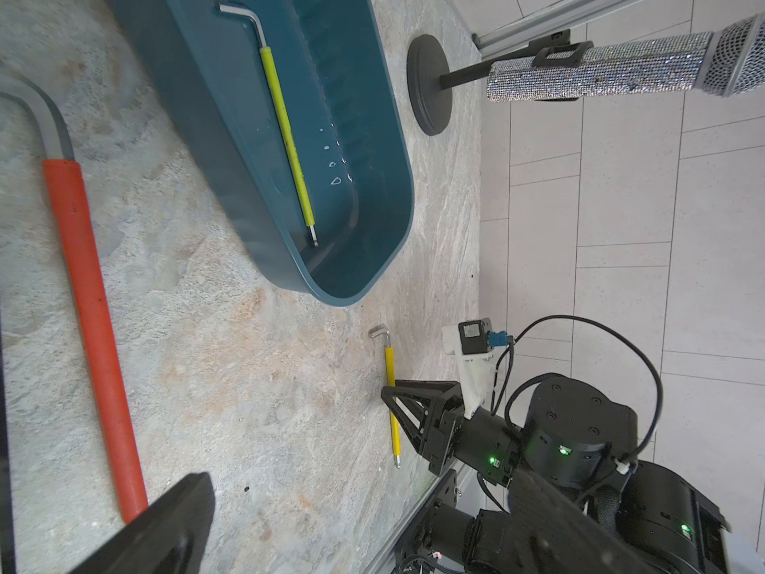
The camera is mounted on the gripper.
The up/down offset of the glittery microphone located at (x=725, y=62) from the tool axis, in the gripper's frame, is 129 mm up.
Moving straight along its axis, the tool tip reaches the level of the glittery microphone located at (x=725, y=62) after 234 mm.
Measured left/right from the fingertips, the glittery microphone located at (x=725, y=62) sits 276 mm right.
